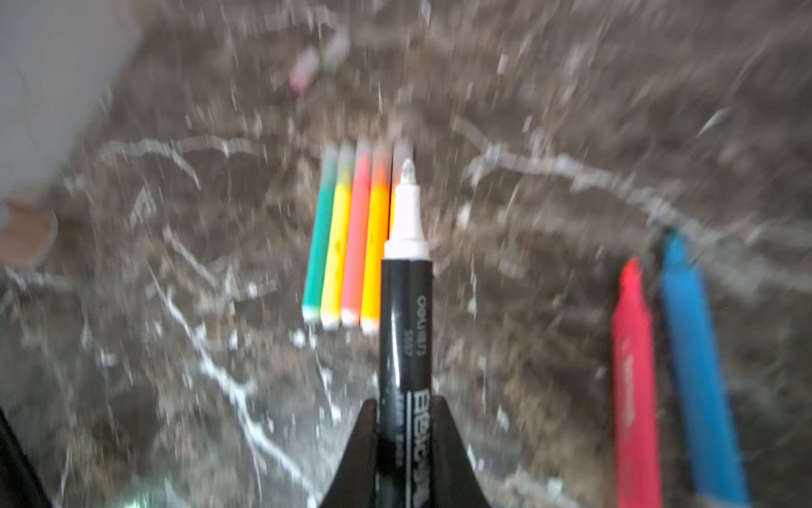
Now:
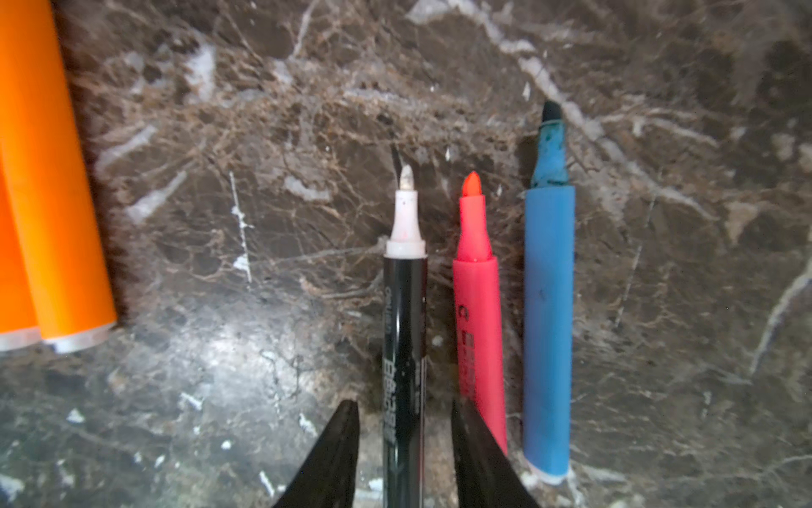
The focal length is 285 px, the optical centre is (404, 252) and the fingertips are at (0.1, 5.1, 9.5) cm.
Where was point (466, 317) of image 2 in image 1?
[623, 349]
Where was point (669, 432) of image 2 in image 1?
out of view
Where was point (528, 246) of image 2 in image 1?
[669, 311]
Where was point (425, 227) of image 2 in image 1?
[586, 294]
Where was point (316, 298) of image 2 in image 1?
[514, 330]
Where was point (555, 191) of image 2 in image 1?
[685, 275]
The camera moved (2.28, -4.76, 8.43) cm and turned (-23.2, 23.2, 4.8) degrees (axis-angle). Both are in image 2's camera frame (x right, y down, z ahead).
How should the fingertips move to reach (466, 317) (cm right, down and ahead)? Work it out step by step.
Same point in image 1: (623, 349)
Lens distortion: small
With the camera's turn undone = (623, 349) rotated by (23.2, -23.2, -4.8) degrees = (473, 212)
Disparity in y = 212 − 317 = -105 px
Pixels from centre = 212 − 252 = -40 px
Depth = (focal length × move down − pixels from centre × move ahead) ÷ disparity = (285 × (-4.76) − (-40) × 8.43) ÷ (-105) = (-1356.6 − (-337.2)) ÷ (-105) = -1019.4 ÷ (-105) = 9.7 cm
Right of the camera = (x − centre x) × depth ÷ focal length = (466 − 404) × 9.7 ÷ 285 = 2.1 cm
Down from the camera = (y − centre y) × depth ÷ focal length = (317 − 252) × 9.7 ÷ 285 = 2.2 cm
From the fingertips = (right, down, depth) − fingertips = (2.1, 2.2, 9.7) − (0.1, 5.1, 9.5) = (2.0, -2.9, 0.2) cm
Between the fingers? no
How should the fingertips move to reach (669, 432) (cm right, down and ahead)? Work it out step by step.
Same point in image 1: out of view, so can't triangulate
Depth by eye ≈ 11.8 cm
Right of the camera ≈ 11.0 cm
Down from the camera ≈ 7.0 cm
From the fingertips = (right, down, depth) − fingertips = (11.0, 7.0, 11.8) − (0.1, 5.1, 9.5) = (10.9, 1.9, 2.3) cm
Between the fingers? no
